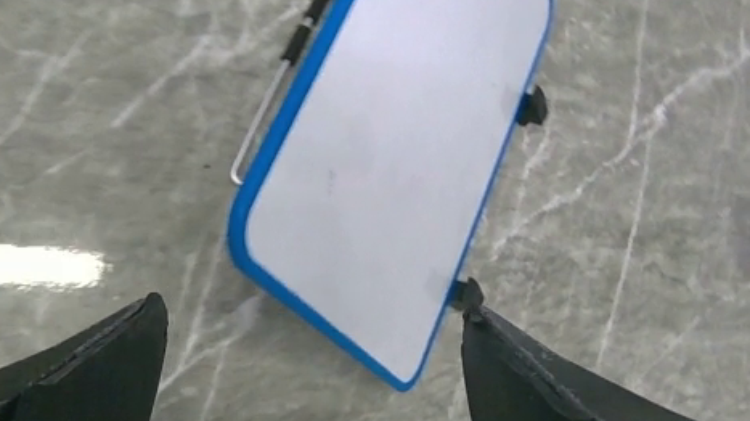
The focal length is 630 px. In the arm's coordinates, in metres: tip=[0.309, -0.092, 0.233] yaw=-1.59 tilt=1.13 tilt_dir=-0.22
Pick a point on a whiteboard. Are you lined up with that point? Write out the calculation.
Whiteboard: at (358, 204)
Going straight down, the gripper lands at: (175, 346)
Gap right in the image ≈ 0.059 m
Gap up in the image ≈ 0.059 m
Image right, in the arm's axes = (cos(yaw), sin(yaw)) = (cos(-1.59), sin(-1.59)) = (-0.019, -1.000)
Image up, in the arm's axes = (-sin(yaw), cos(yaw)) = (1.000, -0.019)
Move = gap right × image right + gap up × image up = 0.059 × (-0.019, -1.000) + 0.059 × (1.000, -0.019) = (0.058, -0.060) m
Target = tip + move = (0.309, -0.092) + (0.058, -0.060) = (0.367, -0.152) m
Length of the move = √(0.058² + (-0.060)²) = 0.083 m
Lined up (within 0.02 m)? 0.083 ≥ 0.02, so no
